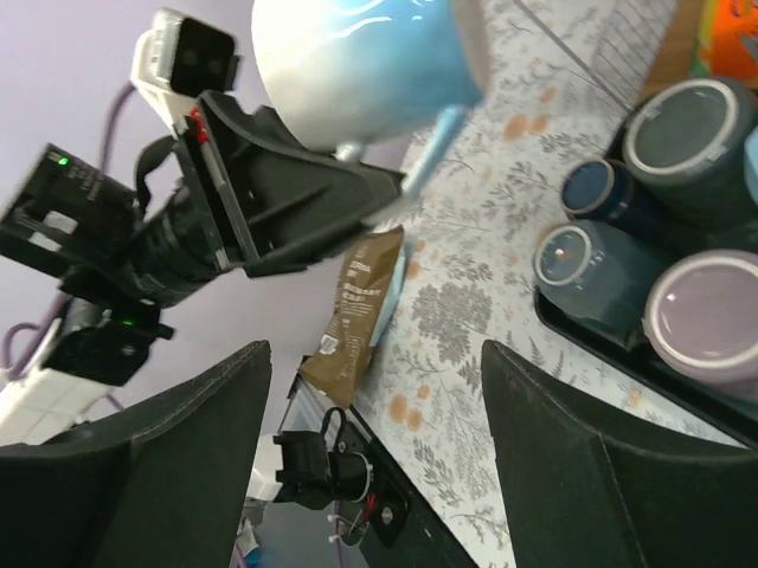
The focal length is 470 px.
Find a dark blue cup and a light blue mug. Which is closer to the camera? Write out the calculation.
Dark blue cup: at (598, 192), depth ≈ 37.7 cm
Light blue mug: at (359, 73), depth ≈ 19.0 cm
Comparison: 19.0 < 37.7
Answer: light blue mug
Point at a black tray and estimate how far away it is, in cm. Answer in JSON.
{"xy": [736, 417], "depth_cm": 32.3}
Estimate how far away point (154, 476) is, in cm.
7.3
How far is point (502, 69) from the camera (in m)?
0.657
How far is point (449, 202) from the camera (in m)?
0.673
